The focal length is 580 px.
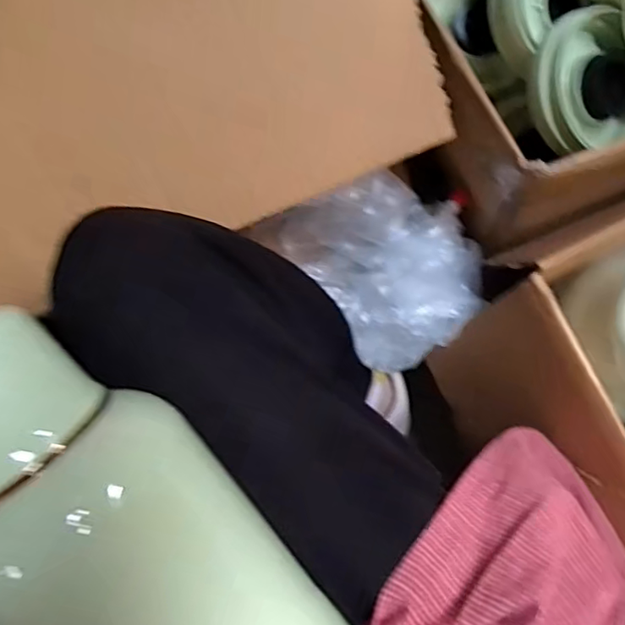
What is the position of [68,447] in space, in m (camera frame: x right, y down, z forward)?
(-0.106, 0.059, 0.283)

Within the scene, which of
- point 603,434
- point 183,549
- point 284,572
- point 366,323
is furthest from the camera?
point 366,323

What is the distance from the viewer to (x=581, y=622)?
0.35 m

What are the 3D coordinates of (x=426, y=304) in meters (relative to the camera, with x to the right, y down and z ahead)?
(0.110, -0.009, 0.545)

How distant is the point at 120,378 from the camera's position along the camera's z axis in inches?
12.97

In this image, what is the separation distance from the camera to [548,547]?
360mm

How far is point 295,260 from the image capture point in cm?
67.7

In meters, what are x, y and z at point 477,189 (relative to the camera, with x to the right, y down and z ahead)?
(0.167, -0.125, 0.562)

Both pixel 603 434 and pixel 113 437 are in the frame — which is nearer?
pixel 113 437

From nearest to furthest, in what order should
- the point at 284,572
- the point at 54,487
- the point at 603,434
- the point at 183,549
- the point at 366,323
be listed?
1. the point at 54,487
2. the point at 183,549
3. the point at 284,572
4. the point at 603,434
5. the point at 366,323

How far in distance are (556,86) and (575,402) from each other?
0.870 feet

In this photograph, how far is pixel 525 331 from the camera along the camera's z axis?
0.46 metres

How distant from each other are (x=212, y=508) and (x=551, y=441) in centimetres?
29.1

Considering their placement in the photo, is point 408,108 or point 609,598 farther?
point 408,108

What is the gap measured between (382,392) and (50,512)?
1.435ft

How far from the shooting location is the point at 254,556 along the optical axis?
0.34 m

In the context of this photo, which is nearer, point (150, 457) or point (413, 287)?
point (150, 457)

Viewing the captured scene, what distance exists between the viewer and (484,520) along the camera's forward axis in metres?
0.39

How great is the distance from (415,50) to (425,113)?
4.8cm

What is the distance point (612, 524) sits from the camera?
0.43 m

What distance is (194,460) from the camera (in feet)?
1.07

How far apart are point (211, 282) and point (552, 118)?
0.33 m

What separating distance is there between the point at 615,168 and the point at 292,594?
0.39 meters
